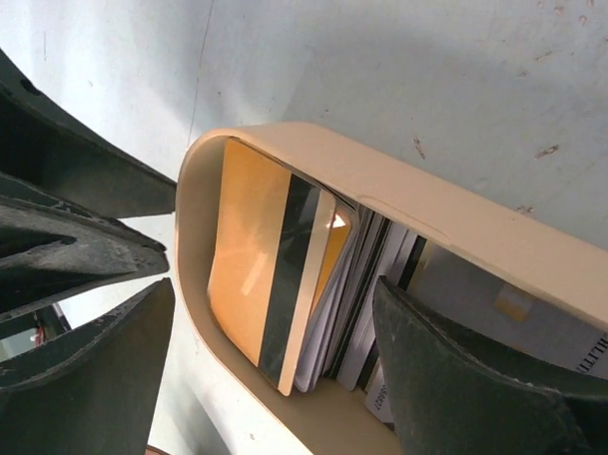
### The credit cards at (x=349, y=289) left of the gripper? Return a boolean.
false

